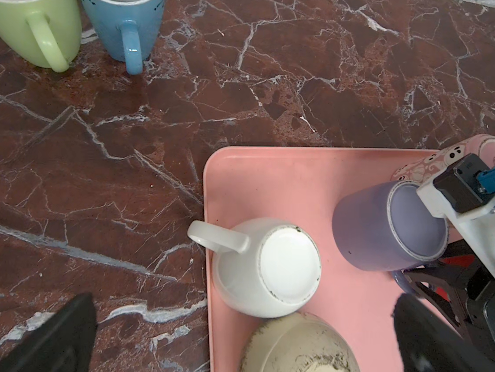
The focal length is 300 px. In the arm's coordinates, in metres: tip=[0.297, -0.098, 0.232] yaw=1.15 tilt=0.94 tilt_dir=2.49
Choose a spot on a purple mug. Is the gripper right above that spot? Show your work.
Purple mug: at (362, 232)
Going straight down, the gripper lands at: (181, 296)
Offset right in the image ≈ 0.178 m
Offset up in the image ≈ 0.055 m
Image right, in the arm's axes = (cos(yaw), sin(yaw)) = (cos(1.15), sin(1.15)) = (0.408, 0.913)
Image up, in the arm's axes = (-sin(yaw), cos(yaw)) = (-0.913, 0.408)
Move = offset right × image right + offset up × image up = 0.178 × (0.408, 0.913) + 0.055 × (-0.913, 0.408) = (0.022, 0.185) m
Target = tip + move = (0.297, -0.098) + (0.022, 0.185) = (0.319, 0.087) m
Length of the move = √(0.022² + 0.185²) = 0.186 m
Lined up (within 0.02 m)? 0.186 ≥ 0.02, so no
